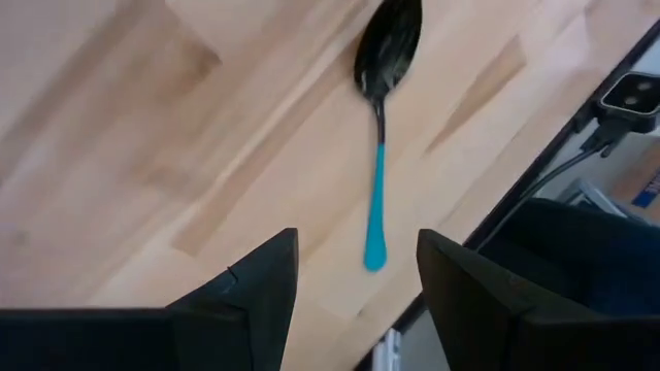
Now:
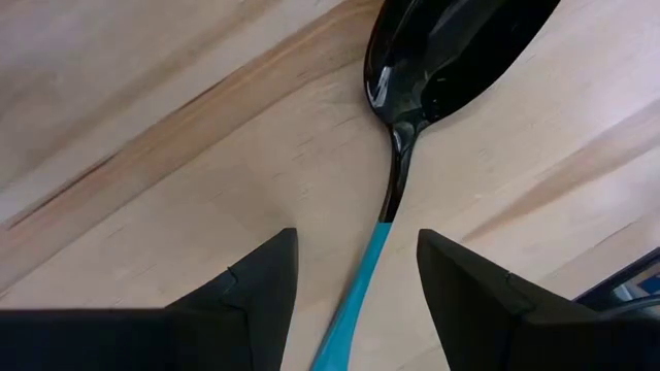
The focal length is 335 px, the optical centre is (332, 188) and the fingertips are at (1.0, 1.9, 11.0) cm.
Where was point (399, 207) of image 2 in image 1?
[386, 137]
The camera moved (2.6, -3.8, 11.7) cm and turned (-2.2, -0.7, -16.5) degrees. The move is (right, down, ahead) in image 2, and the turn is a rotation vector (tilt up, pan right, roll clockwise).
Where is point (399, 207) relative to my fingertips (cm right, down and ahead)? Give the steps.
Same point in image 1: (386, 137)
Lens distortion: small
Without the rotation = (386, 137) rotated by (2.2, 0.7, 16.5) degrees = (405, 142)
Shift in y = 142 − 207 = -65 px
Pixels from centre = 142 − 188 = -46 px
Depth = (focal length × move down − pixels from centre × move ahead) ÷ shift = (335 × (-3.8) − (-46) × 11.7) ÷ (-65) = (-1273 − (-538.2)) ÷ (-65) = -734.8 ÷ (-65) = 11.3 cm
Right of the camera = (x − centre x) × depth ÷ focal length = (399 − 332) × 11.3 ÷ 335 = 2.3 cm
Down from the camera = (y − centre y) × depth ÷ focal length = (207 − 188) × 11.3 ÷ 335 = 0.6 cm
From the fingertips = (right, down, depth) − fingertips = (2.3, 0.6, 11.3) − (1.0, 1.9, 11.0) = (1.3, -1.3, 0.3) cm
Between the fingers? maybe
